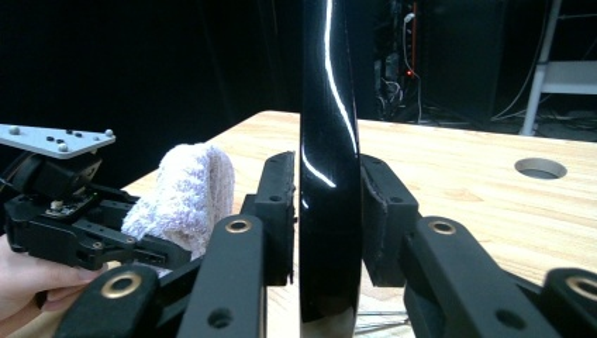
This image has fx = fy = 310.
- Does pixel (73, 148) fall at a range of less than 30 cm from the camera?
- Yes.
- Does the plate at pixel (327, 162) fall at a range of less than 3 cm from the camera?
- No.
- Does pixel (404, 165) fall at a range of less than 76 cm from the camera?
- Yes.
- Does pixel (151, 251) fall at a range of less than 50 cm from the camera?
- Yes.
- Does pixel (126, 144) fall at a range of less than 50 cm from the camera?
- No.
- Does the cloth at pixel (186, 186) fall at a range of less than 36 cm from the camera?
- Yes.
